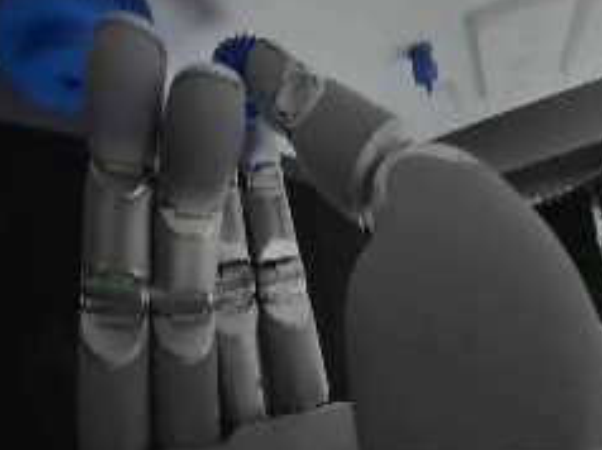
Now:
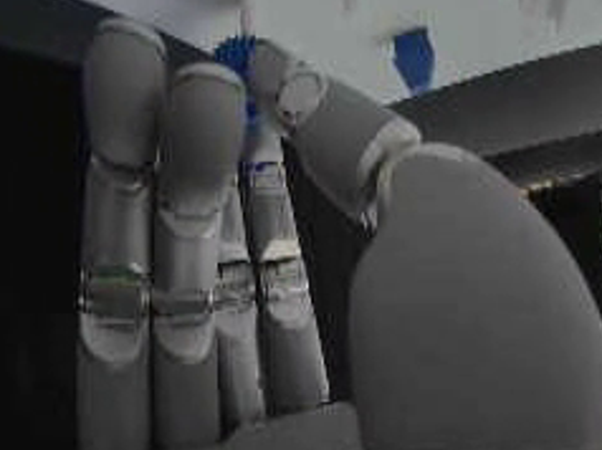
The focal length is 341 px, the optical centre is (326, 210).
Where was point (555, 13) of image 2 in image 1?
[486, 97]
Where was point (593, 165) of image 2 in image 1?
[577, 179]
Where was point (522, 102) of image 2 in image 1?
[486, 143]
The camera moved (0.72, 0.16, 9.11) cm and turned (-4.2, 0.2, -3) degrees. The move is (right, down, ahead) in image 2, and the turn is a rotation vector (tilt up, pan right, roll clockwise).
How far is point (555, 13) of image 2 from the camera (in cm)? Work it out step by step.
In image 1: (486, 97)
Lens distortion: too large to triangulate
Estimated depth ~ 14.2 cm
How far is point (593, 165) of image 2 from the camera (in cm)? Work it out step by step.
In image 1: (577, 179)
Lens distortion: too large to triangulate
Estimated depth ~ 92.7 cm
